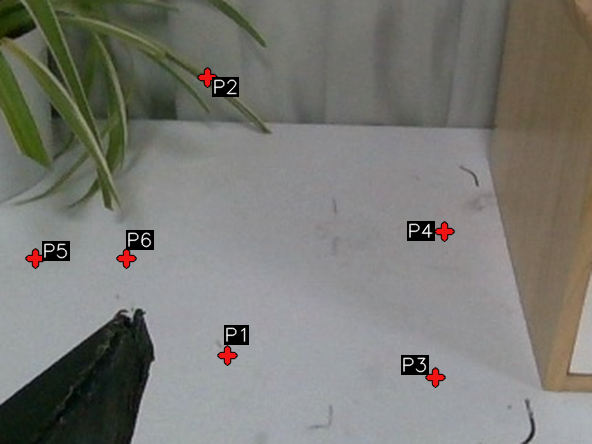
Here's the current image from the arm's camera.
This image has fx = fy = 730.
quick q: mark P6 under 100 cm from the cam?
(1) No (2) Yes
2

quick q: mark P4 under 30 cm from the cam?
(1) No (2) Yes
1

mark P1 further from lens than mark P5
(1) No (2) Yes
1

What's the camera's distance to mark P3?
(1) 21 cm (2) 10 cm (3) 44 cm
3

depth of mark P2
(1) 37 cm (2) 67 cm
2

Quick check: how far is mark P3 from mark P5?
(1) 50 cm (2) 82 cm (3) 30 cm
3

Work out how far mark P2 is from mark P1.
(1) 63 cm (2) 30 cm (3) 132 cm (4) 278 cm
2

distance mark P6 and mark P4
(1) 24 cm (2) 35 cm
1

